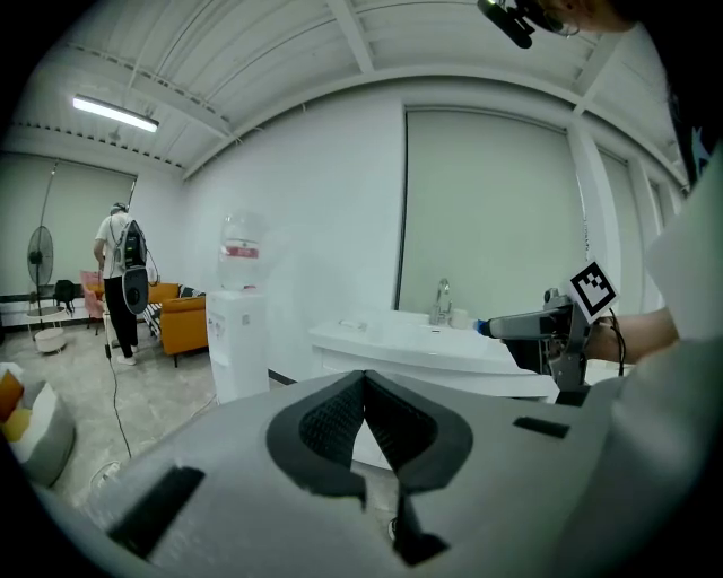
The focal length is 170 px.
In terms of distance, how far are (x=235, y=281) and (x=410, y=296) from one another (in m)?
1.09

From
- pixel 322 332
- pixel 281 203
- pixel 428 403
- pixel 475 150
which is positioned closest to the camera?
pixel 428 403

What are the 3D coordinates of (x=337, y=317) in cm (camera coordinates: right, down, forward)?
(-16.7, 20.5, 114.5)

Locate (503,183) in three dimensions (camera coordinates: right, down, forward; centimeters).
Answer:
(101.1, -74.9, 89.7)

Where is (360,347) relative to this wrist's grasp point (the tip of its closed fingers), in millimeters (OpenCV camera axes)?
(-11, 143, 437)

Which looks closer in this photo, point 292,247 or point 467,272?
point 467,272

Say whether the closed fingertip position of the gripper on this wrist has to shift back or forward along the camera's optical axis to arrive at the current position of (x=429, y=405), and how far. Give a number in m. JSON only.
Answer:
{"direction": "back", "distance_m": 0.051}

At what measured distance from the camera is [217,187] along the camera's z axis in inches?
68.99

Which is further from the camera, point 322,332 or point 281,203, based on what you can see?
point 281,203

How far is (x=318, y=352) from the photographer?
0.62 m

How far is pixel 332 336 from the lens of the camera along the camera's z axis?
577 mm

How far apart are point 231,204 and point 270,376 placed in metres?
1.94

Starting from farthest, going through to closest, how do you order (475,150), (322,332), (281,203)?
(281,203), (475,150), (322,332)

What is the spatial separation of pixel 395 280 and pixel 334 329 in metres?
0.55

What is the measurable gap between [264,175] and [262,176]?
1.35 inches

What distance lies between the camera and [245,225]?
2.760 ft

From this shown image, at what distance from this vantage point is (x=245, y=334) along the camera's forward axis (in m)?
0.88

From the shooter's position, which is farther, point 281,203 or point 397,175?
point 281,203

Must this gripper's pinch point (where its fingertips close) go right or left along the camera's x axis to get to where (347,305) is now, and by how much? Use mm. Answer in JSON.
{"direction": "left", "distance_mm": 103}

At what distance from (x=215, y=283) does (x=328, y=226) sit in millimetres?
1664

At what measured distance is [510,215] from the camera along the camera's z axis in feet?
2.95

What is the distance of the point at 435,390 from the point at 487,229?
50.02 inches

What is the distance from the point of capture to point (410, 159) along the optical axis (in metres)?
1.09

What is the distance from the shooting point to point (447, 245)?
1.04 meters

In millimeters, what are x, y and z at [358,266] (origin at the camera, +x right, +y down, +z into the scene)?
(-20, -135, 1090)

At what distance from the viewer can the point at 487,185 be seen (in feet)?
3.07

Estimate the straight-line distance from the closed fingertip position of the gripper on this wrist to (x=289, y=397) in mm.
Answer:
59
